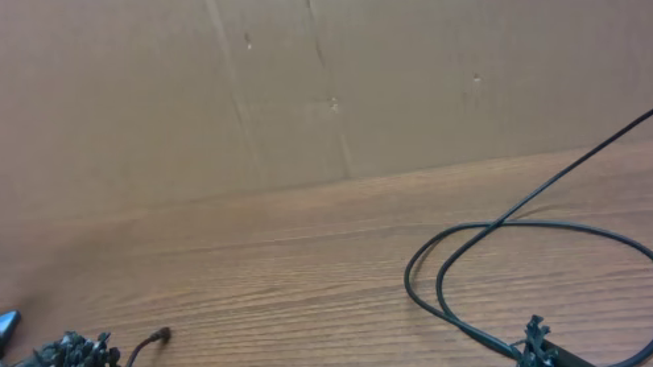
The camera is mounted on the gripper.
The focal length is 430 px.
I'd like the distance from the camera to the spot at (384, 1).
549mm

Is the spot at (197, 221) more distant from the camera than 1400mm?
no

How far are the spot at (384, 1) and the spot at (608, 36) from each other?
264mm

Along the camera's depth axis, how much farther is the spot at (264, 128) than the spot at (641, 291)?
333mm

Is the spot at (608, 36) or is the spot at (388, 260) the farther one from the camera?
the spot at (608, 36)

From where this photo was taken, how far away is the spot at (114, 259)?
609mm

